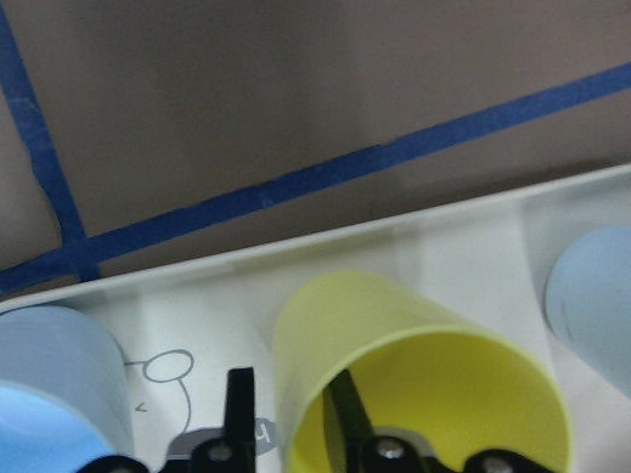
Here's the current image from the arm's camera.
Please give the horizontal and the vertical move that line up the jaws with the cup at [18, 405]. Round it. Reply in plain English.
9 cm left and 2 cm down to line up with the cup at [18, 405].
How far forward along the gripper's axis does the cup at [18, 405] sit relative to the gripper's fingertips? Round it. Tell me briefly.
Around 4 cm to go.
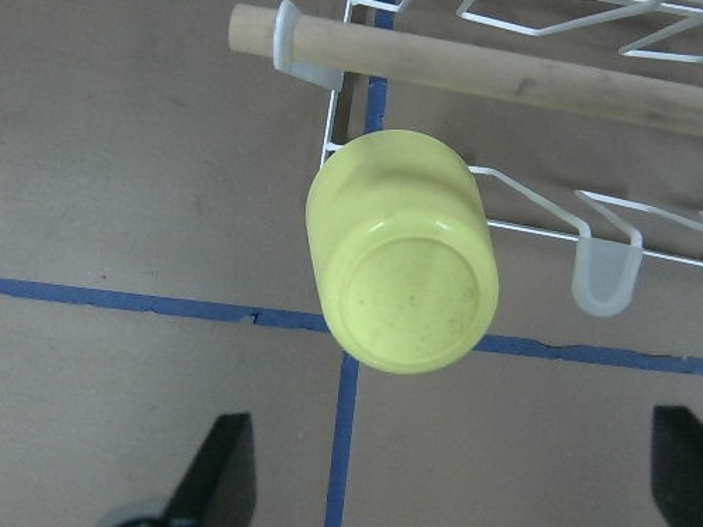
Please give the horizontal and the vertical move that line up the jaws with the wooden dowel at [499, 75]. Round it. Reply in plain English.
2 cm right and 9 cm up to line up with the wooden dowel.
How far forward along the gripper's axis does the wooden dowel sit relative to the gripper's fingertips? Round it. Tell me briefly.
Around 3 cm to go.
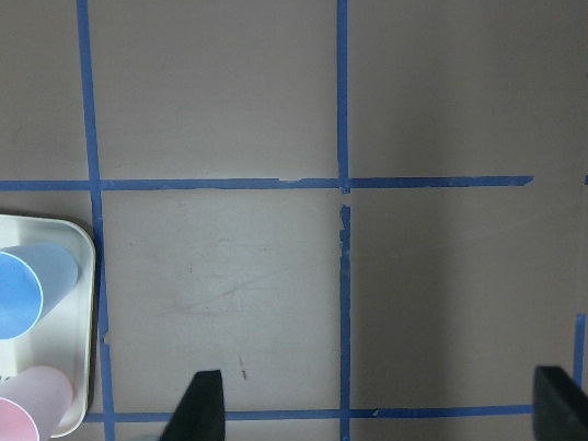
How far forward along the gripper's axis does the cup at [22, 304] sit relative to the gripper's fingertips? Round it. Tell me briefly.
Around 30 cm to go.
